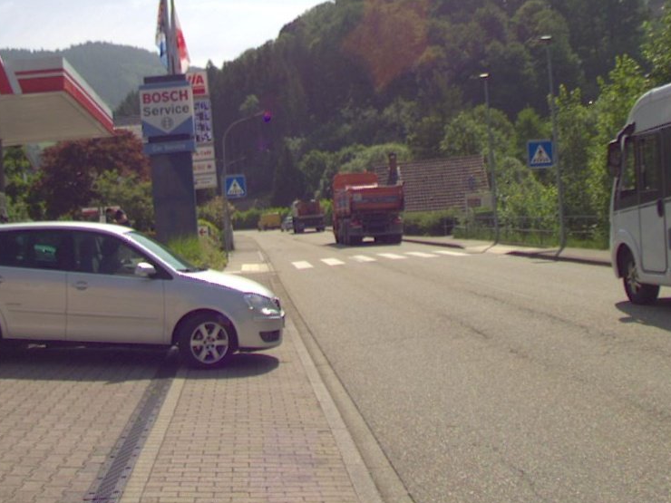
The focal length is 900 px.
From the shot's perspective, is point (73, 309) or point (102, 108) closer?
point (73, 309)

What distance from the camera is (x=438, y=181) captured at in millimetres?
60126

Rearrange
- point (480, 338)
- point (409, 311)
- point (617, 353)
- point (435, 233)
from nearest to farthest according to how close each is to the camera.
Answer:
point (617, 353) < point (480, 338) < point (409, 311) < point (435, 233)

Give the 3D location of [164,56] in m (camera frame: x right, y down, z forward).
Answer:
(-4.28, -4.72, 22.03)

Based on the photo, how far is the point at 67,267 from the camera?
906cm

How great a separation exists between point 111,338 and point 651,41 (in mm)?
19030

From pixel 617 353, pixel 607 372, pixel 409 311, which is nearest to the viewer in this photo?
pixel 607 372

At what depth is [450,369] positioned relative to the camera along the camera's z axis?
354 inches

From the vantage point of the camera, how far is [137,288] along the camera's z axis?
29.7ft

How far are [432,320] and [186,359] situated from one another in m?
4.59

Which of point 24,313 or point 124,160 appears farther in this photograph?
point 124,160

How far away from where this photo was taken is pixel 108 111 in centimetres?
2778

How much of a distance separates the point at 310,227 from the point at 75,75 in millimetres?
56837

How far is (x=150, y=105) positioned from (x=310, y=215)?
5787 cm

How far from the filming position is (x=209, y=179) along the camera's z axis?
30460 millimetres

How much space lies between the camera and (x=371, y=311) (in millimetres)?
14907

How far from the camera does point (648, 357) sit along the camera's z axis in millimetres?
8539

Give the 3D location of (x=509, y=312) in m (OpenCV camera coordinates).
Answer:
(2.34, 0.80, 12.82)

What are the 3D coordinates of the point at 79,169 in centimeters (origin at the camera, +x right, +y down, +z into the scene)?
(-1537, -478, 5258)

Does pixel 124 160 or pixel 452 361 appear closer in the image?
pixel 452 361

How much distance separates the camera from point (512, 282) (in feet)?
57.2

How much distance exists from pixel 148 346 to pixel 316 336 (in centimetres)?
362

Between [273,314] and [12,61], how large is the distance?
1404 centimetres
